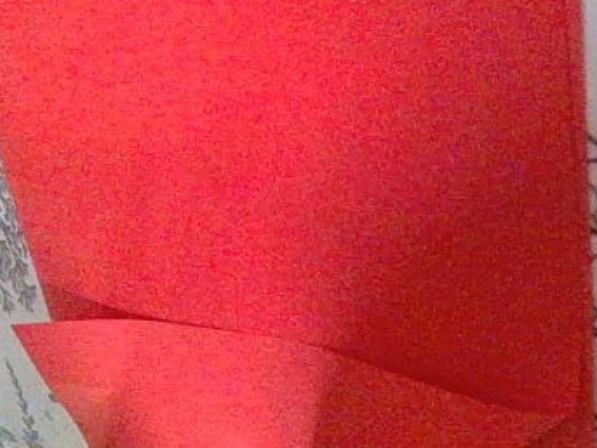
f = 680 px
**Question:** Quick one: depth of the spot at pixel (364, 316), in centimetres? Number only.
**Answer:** 7.7

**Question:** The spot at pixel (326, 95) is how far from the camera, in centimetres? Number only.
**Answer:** 7.2

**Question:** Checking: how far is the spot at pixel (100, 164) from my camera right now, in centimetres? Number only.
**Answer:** 10.6

